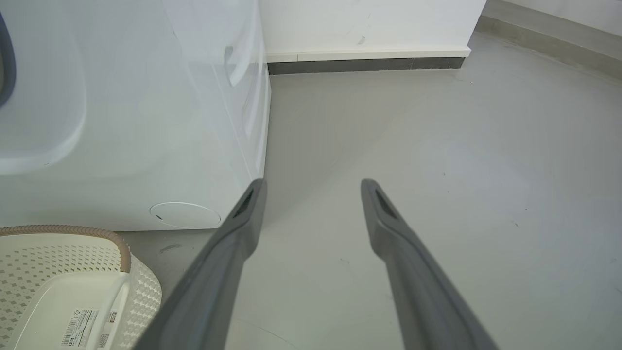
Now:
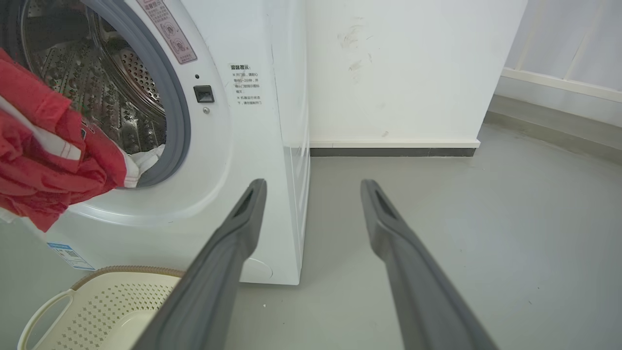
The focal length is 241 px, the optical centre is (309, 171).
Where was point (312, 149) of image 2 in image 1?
[270, 65]
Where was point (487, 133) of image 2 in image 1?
[477, 42]
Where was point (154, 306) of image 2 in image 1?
[81, 267]
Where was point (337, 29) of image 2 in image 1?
out of view
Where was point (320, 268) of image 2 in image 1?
[284, 205]
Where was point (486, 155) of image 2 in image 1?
[476, 67]
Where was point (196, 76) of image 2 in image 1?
out of view
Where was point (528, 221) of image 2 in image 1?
[517, 140]
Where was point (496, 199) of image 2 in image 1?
[484, 116]
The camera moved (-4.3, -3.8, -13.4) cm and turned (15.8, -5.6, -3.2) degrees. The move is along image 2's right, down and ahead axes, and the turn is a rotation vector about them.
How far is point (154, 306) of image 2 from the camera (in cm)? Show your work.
Match in image 1: (81, 267)
Lens distortion: too large to triangulate
Estimated depth ≈ 53.6 cm
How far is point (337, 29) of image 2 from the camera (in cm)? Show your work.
Match in image 1: out of view, so can't triangulate
Estimated depth ≈ 75.6 cm
